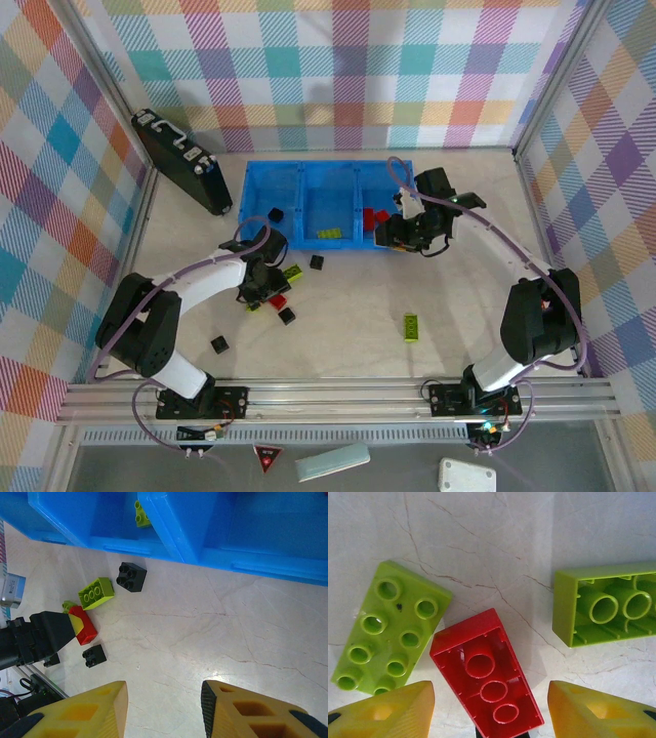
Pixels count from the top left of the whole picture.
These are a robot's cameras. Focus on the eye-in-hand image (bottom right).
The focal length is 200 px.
Q1. What is the lateral distance, with direction, from the gripper tips to the upturned red brick at 482,664?
A1. left by 0.4 cm

